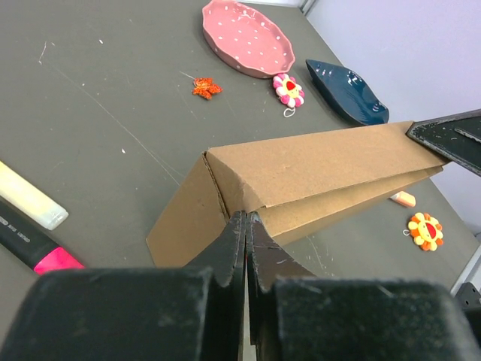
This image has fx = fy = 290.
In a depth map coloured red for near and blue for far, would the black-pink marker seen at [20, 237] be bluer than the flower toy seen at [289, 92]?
No.
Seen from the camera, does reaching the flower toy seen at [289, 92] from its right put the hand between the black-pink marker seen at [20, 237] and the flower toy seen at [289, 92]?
No.
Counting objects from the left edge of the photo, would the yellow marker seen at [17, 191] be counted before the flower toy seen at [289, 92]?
Yes.
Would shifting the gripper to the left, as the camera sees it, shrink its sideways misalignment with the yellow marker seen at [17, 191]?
Yes.
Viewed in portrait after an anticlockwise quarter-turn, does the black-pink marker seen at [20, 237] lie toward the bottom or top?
Bottom.
